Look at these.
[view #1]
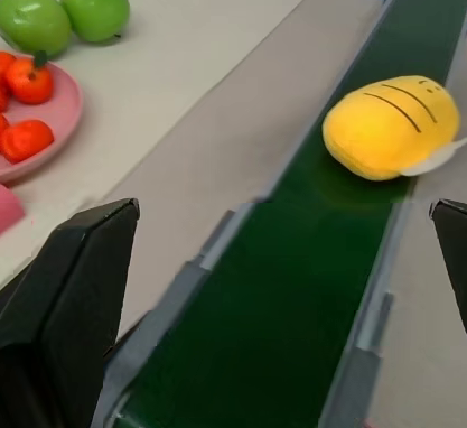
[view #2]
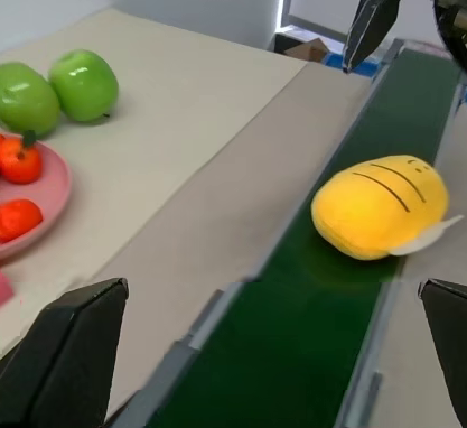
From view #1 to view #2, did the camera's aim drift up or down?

up

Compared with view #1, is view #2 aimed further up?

yes

